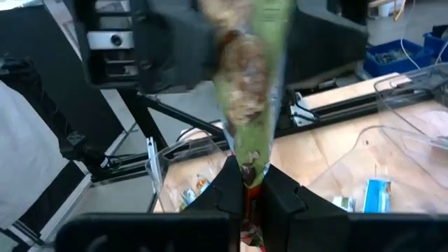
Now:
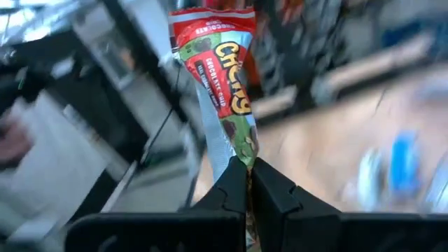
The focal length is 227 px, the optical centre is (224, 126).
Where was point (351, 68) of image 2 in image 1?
[330, 92]
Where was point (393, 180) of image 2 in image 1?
hidden
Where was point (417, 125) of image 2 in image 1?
[391, 169]
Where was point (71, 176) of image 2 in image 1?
[27, 170]
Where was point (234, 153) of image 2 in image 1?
moved
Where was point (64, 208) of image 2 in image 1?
[14, 206]
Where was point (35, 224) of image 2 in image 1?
out of view
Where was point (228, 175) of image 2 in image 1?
on the gripper
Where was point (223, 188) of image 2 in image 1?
on the gripper
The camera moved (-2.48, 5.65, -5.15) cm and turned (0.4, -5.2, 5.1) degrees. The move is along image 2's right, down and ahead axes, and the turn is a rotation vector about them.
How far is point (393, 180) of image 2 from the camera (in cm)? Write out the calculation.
Same point in image 1: hidden, so can't triangulate
Depth by eye ≈ 37.2 cm
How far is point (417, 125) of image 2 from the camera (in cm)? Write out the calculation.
Same point in image 1: (391, 169)
Lens distortion: small
With the camera's turn undone = (391, 169) rotated by (-0.4, 5.2, -5.1) degrees = (429, 157)
Parallax in y = 157 - 125 = 32 px
Pixels from centre = 157 - 126 = 31 px
Depth = (focal length * move down - pixels from centre * move ahead) / parallax = (227 * 5.65 - 31 * (-5.15)) / 32 = (1282.55 - (-159.65)) / 32 = 1442.2 / 32 = 45.1 cm
